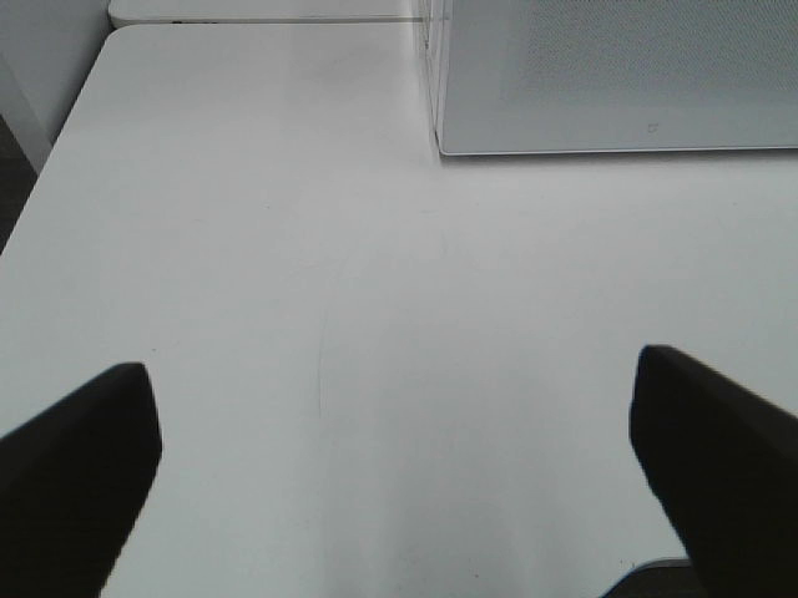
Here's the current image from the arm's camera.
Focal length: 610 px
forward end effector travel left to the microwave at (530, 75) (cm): 38
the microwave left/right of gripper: right
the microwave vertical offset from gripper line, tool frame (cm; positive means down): -5
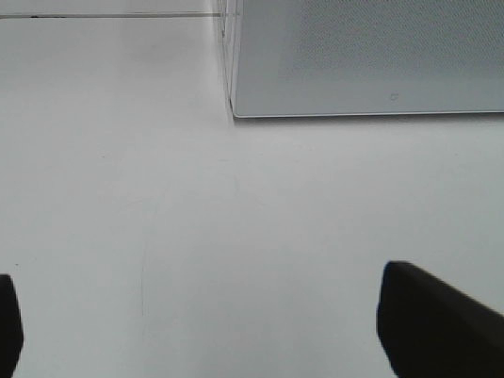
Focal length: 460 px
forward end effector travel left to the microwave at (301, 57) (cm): 38
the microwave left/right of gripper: right
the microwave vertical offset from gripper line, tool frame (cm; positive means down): -5
